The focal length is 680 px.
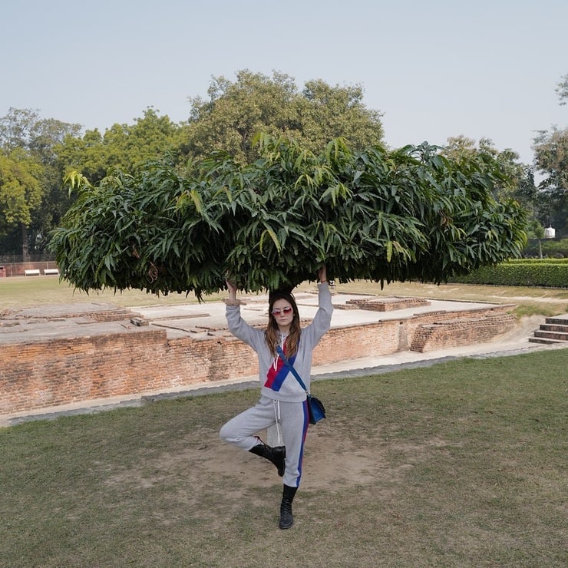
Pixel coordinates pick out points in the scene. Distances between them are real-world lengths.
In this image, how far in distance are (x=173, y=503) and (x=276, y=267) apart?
1791mm

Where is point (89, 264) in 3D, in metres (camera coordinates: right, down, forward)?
(-1.35, -0.14, 4.68)

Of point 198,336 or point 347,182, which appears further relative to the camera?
point 198,336

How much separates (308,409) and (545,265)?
70.2 feet

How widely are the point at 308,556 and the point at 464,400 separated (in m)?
4.52

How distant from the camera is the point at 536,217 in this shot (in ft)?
201

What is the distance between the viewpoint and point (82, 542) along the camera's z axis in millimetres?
4031

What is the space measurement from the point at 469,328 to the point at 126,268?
41.8ft

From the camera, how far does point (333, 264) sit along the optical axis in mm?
4562

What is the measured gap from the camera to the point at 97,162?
158 ft

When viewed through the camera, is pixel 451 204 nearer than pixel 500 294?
Yes

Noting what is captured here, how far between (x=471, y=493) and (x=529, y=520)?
0.53 m

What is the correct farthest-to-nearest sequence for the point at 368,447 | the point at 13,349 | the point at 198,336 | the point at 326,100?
the point at 326,100, the point at 198,336, the point at 13,349, the point at 368,447

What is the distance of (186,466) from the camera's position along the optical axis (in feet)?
18.0

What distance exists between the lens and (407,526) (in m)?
4.11

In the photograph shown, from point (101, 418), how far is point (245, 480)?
2805mm

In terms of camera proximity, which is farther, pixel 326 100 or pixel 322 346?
pixel 326 100

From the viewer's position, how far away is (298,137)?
31.9 metres

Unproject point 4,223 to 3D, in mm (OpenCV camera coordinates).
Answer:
(-20958, -4514, 50594)

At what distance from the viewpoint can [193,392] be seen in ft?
28.4

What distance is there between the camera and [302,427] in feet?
14.2

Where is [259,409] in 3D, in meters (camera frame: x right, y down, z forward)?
(-0.16, 0.82, 4.41)

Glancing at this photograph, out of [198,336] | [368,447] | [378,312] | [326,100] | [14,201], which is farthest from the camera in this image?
[14,201]
